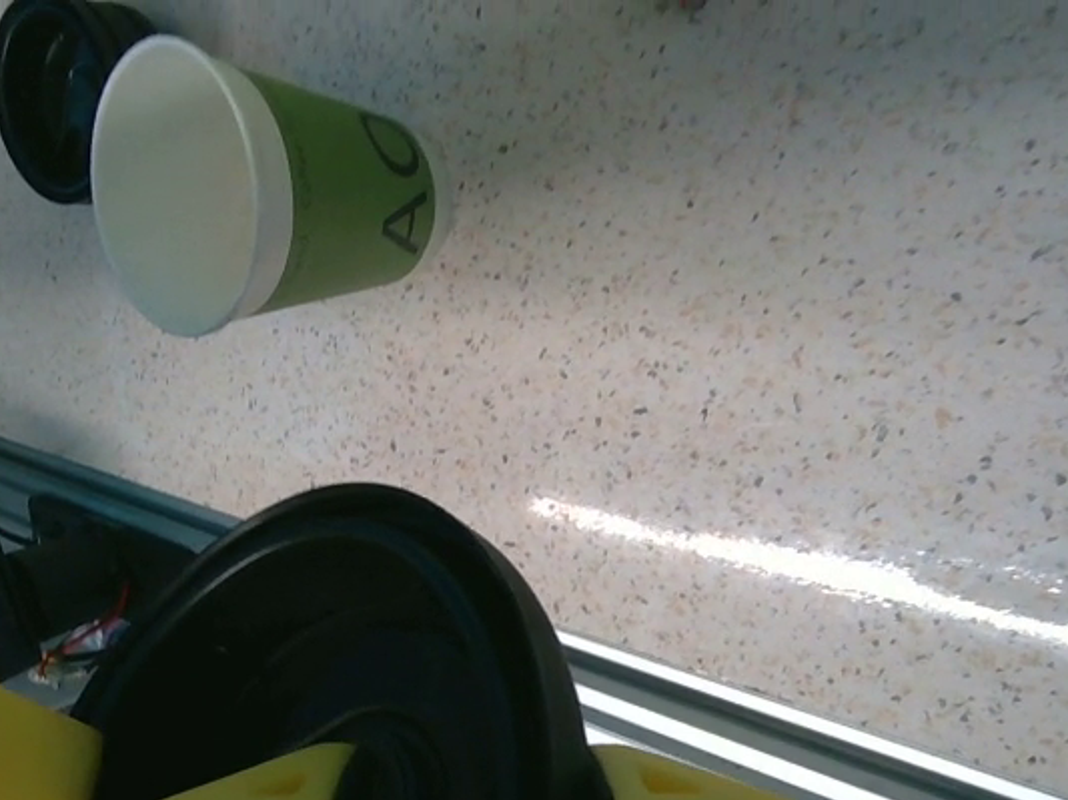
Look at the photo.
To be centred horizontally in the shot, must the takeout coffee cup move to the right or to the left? right
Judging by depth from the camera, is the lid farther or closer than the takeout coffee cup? closer
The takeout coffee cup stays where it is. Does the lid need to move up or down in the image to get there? up
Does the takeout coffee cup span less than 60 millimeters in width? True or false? false
